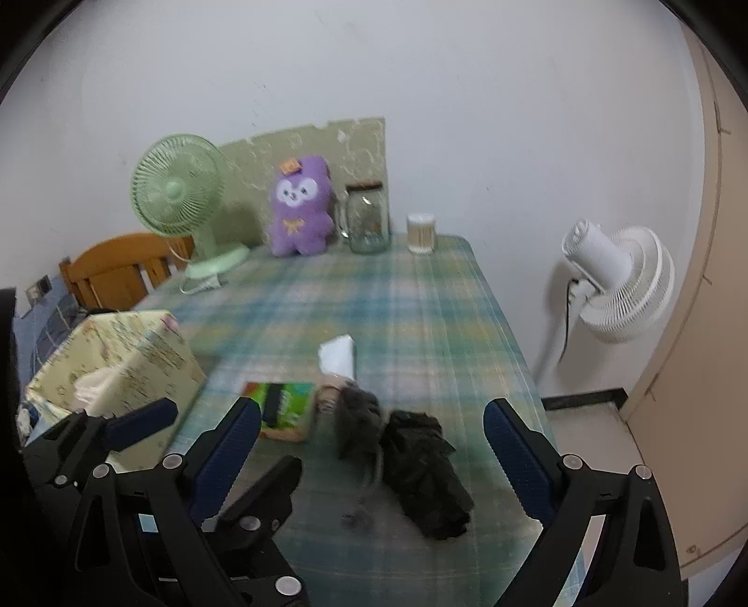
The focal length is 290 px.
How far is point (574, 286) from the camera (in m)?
0.52
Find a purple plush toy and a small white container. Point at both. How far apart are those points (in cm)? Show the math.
Purple plush toy: at (299, 197), depth ≈ 54.1 cm
Small white container: at (421, 224), depth ≈ 51.9 cm
Gap across the image ≈ 25.3 cm
Depth gap = 54.1 - 51.9 = 2.2 cm
Total distance = √(gap across the image² + depth gap²) = √(25.3² + 2.2²) = 25.4 cm
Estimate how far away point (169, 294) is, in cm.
51.0
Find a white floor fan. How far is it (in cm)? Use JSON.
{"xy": [616, 298], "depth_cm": 43.8}
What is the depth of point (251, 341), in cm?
35.5
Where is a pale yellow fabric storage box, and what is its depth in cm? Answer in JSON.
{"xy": [154, 361], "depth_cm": 21.1}
